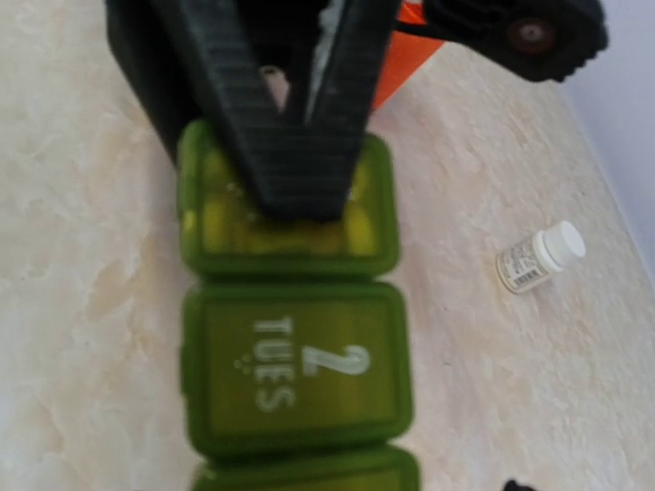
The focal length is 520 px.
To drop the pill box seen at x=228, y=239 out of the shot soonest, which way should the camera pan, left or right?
Right
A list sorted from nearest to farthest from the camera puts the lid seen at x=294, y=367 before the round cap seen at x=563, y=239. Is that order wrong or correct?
Correct
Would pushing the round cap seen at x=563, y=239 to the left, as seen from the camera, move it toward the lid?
Yes
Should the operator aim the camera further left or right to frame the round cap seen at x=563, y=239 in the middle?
Right
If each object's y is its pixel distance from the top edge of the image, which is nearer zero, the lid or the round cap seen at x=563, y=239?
The round cap
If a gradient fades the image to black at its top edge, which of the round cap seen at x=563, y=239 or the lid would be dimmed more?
The round cap
